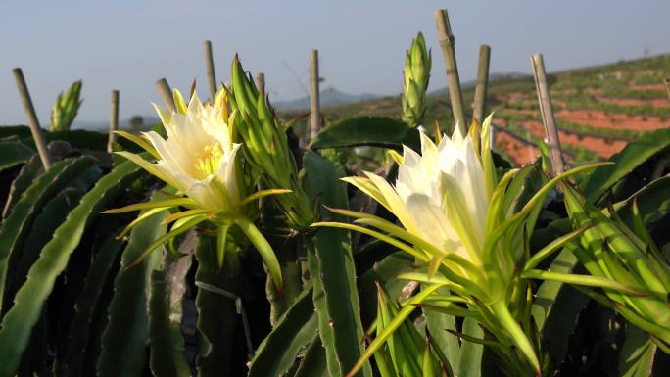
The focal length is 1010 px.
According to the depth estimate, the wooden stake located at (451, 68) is 3.23 m from the camera.
